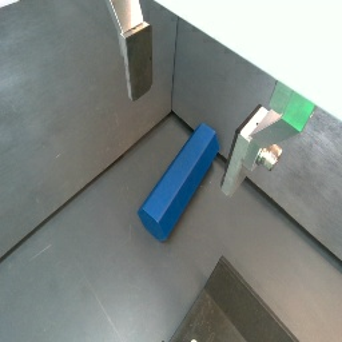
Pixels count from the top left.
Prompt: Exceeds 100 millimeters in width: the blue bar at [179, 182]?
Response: No.

